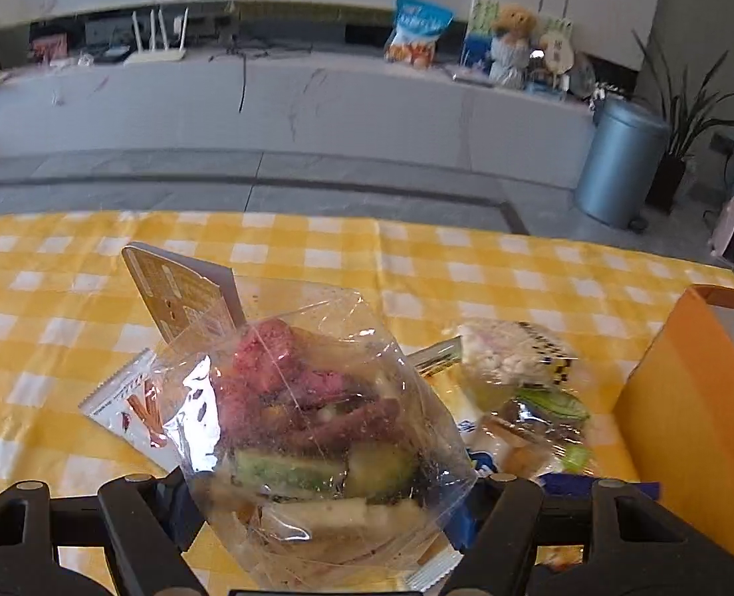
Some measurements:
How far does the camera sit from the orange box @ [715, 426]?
21.0 centimeters

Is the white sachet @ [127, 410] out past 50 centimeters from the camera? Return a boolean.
false

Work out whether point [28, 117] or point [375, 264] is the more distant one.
point [28, 117]

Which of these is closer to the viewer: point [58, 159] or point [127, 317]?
point [127, 317]

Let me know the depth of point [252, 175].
141.2 centimeters

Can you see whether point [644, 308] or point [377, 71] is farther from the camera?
point [377, 71]

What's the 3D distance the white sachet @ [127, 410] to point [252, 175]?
125.7 centimeters

